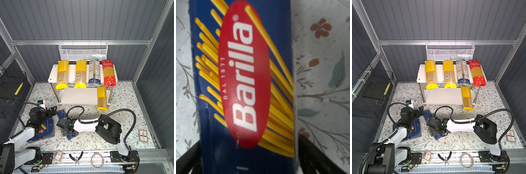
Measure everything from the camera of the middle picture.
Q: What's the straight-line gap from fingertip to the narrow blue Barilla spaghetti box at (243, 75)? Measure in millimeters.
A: approx. 65 mm
